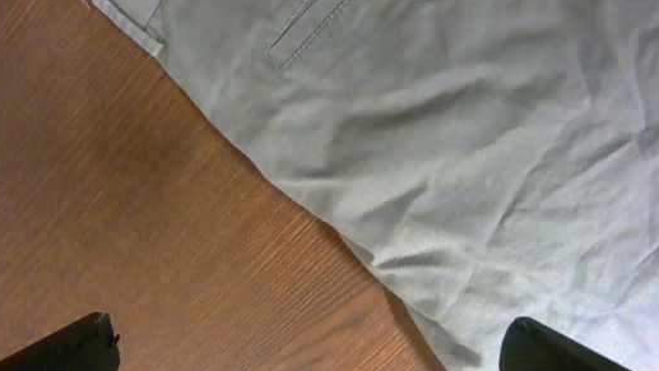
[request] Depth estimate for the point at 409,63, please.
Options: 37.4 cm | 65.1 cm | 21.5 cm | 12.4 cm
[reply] 21.5 cm
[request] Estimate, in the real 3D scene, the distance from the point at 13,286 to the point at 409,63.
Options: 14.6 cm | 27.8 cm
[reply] 27.8 cm
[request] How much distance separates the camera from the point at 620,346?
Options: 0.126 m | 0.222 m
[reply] 0.222 m
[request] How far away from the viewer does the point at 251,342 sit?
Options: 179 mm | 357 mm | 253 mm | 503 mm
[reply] 253 mm
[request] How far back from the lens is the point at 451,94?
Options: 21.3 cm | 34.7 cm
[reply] 21.3 cm
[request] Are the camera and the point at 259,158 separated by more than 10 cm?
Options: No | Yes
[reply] Yes
